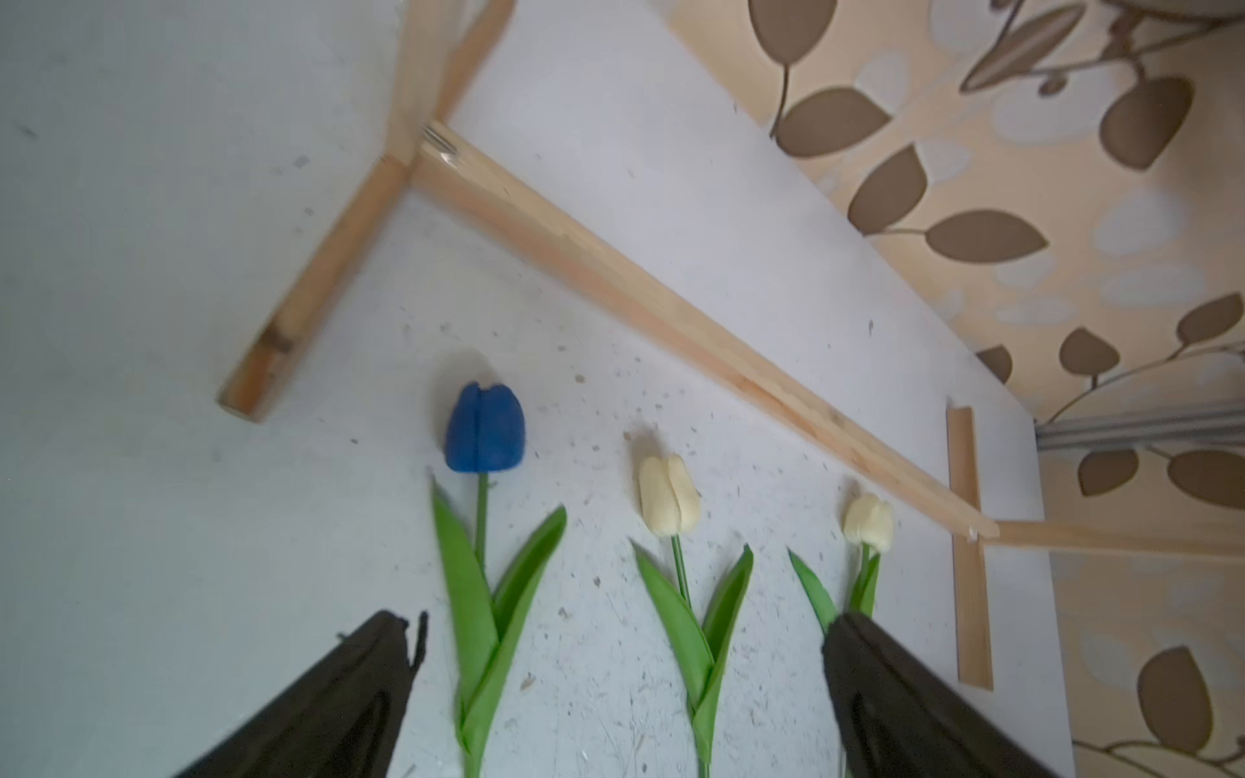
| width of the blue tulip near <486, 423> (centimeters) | 3.4 |
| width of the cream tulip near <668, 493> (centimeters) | 3.4 |
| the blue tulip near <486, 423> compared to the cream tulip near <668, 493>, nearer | blue tulip |
